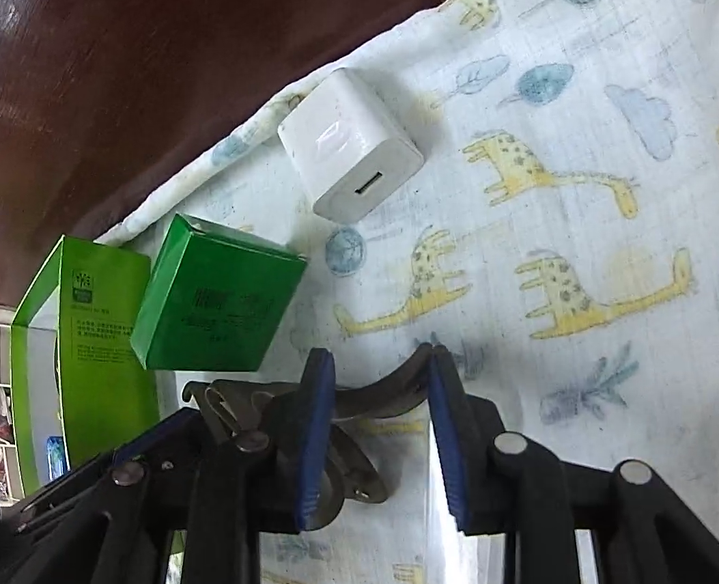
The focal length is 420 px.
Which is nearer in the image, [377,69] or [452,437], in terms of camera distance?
[452,437]

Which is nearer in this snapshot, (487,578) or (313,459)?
(313,459)

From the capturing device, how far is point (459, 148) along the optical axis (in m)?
0.130

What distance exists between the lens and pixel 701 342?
81 mm

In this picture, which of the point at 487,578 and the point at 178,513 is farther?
the point at 487,578

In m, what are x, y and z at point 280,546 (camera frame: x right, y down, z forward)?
(-0.035, 0.110, 0.155)

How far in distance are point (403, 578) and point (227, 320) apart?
0.112 meters

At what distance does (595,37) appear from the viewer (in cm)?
9.9

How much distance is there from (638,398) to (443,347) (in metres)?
0.058

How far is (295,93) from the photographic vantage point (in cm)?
15.2

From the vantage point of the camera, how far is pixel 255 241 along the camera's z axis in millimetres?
145

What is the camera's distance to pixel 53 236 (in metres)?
0.250

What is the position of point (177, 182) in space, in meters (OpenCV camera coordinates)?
(-0.092, -0.053, 0.192)

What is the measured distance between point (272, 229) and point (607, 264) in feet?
0.431

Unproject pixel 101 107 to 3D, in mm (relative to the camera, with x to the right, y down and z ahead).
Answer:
(-114, -77, 143)

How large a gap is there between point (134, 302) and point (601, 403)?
0.235 m

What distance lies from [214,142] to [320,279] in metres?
0.090

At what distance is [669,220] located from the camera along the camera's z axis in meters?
0.089

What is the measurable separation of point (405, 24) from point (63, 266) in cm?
20.6

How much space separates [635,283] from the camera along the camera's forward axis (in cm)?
9.4

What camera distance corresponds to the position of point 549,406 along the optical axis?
105 mm

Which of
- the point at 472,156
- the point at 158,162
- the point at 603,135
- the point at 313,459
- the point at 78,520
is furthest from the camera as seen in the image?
the point at 158,162

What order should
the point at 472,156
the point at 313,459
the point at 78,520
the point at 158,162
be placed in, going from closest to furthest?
1. the point at 78,520
2. the point at 313,459
3. the point at 472,156
4. the point at 158,162
